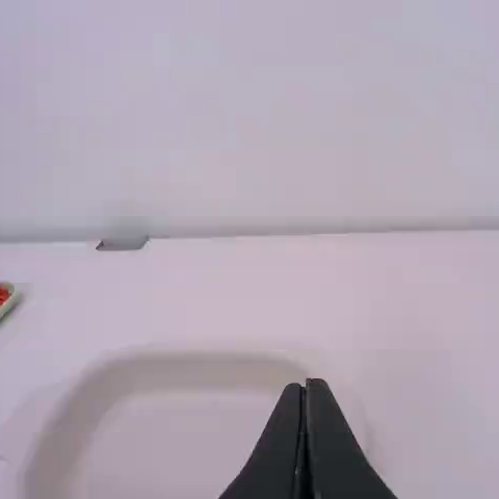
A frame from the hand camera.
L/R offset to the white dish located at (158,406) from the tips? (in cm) left: 11.9 cm
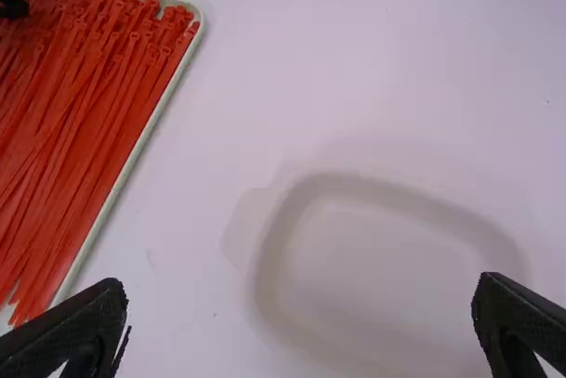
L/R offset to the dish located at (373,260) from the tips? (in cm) right: 5.8 cm
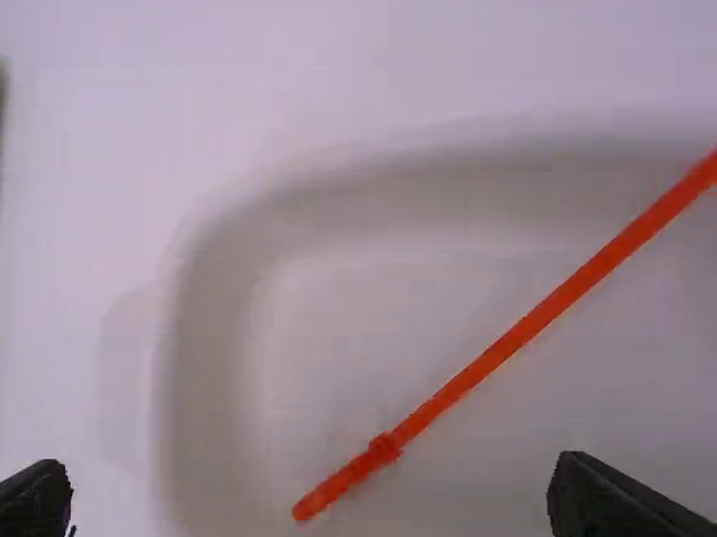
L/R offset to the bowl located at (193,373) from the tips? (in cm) left: 5.0 cm
